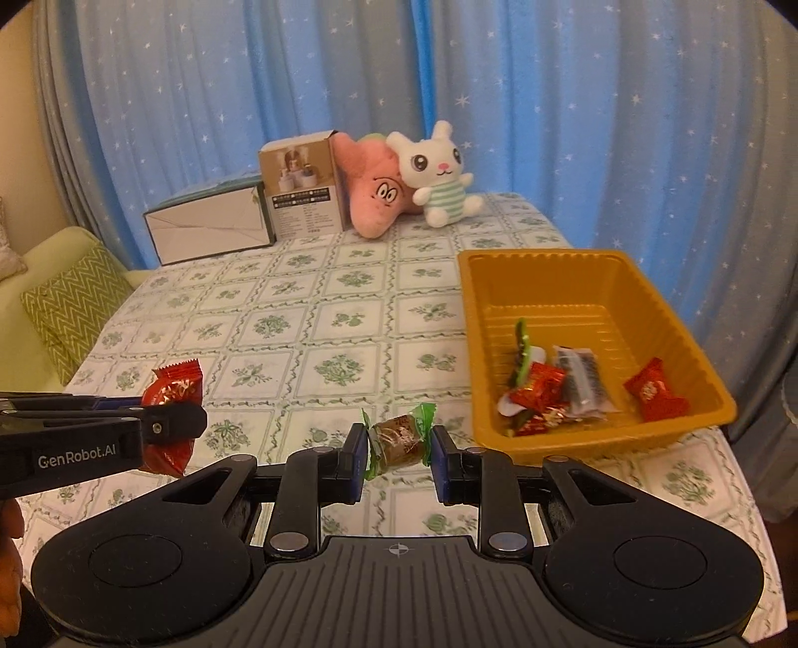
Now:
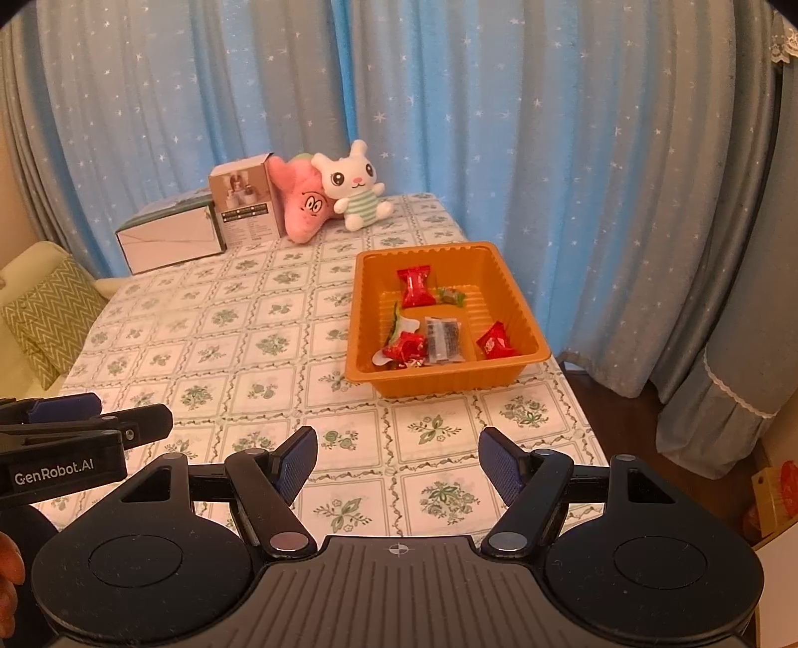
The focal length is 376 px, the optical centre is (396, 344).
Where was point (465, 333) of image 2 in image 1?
[604, 369]
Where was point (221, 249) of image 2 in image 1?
[269, 241]
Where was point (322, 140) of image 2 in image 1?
[395, 122]
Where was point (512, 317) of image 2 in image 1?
[672, 353]
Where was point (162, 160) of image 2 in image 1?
[205, 141]
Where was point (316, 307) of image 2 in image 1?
[399, 321]
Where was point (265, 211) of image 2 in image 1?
[326, 197]
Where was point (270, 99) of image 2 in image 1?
[333, 76]
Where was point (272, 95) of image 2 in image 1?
[336, 71]
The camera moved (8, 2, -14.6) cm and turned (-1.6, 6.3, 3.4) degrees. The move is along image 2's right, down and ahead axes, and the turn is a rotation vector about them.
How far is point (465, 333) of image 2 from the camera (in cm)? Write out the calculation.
In image 1: (604, 369)
Lens distortion: too large to triangulate
Depth ≈ 51.0 cm
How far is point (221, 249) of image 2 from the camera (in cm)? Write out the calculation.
In image 1: (269, 241)
Lens distortion: too large to triangulate
Depth ≈ 77.2 cm
